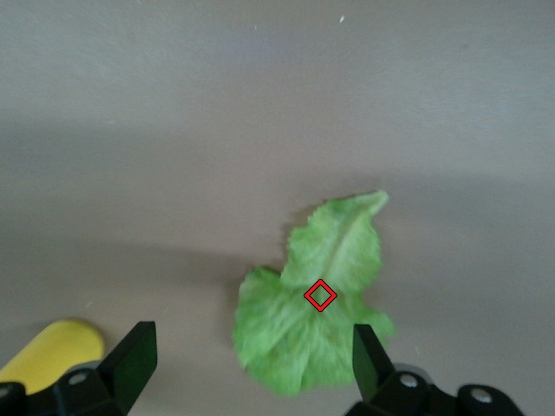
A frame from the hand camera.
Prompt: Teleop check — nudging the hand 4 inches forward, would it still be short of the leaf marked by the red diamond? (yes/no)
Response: no

